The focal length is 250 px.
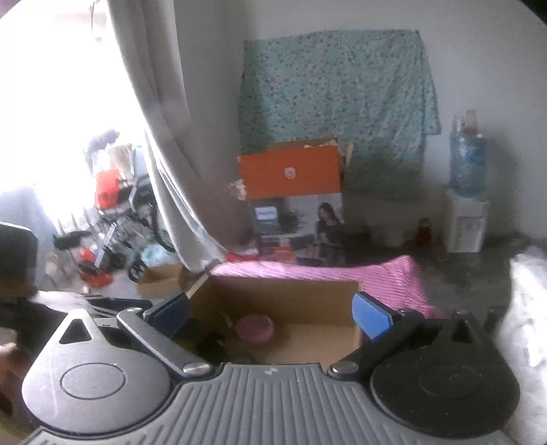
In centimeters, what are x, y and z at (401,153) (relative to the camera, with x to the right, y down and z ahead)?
(80.7, -49.9, 139.2)

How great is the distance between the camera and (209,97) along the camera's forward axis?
4.358ft

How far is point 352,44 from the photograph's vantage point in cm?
120.2

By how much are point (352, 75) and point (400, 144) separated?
0.517 metres

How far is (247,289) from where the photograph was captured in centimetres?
48.1

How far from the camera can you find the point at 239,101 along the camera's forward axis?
1.618m

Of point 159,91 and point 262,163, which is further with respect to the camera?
point 159,91

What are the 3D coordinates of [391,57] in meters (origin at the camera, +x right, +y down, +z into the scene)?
(0.727, -1.069, 1.154)

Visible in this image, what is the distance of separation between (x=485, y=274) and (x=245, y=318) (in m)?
1.388

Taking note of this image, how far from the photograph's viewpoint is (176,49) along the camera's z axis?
3.422 feet

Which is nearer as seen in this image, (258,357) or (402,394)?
(402,394)

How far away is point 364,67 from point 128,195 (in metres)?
1.849

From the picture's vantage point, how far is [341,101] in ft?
4.588

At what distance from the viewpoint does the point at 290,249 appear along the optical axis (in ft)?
3.964

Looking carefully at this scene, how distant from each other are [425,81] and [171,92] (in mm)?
1487

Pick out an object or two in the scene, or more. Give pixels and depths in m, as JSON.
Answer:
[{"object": "curtain", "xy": [164, 137], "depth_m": 1.159}, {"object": "pink container", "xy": [256, 329], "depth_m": 0.459}]

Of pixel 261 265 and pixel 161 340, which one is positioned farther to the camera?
pixel 261 265

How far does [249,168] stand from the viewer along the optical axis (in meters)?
1.056
